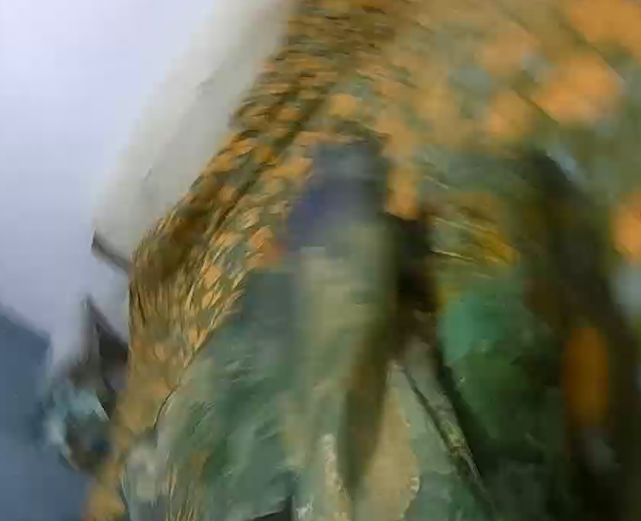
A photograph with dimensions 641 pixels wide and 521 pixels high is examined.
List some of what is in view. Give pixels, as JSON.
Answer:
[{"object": "garment", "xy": [411, 409]}]

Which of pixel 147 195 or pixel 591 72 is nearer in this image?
pixel 591 72

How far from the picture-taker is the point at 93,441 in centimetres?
195.6

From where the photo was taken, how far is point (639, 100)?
0.508 ft

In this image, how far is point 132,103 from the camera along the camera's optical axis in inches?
69.18

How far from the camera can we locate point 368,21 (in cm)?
114.7

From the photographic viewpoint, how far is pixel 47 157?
74.01 inches

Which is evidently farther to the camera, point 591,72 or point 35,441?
point 35,441

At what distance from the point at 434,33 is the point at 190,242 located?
1.120m

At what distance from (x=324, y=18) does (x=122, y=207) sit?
1.117m

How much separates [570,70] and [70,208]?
2244mm

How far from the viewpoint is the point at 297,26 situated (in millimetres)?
1340

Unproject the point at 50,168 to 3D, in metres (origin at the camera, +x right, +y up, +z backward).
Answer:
(-1.264, 0.473, -1.908)

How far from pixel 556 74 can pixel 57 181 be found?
87.28 inches

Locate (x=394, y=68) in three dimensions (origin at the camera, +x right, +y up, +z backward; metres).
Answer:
(0.084, 0.252, -0.574)

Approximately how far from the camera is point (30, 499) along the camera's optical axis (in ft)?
5.233

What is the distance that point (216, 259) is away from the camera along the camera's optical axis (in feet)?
3.332

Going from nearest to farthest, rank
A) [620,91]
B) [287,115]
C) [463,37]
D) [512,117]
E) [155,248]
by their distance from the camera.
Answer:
[620,91], [512,117], [463,37], [287,115], [155,248]
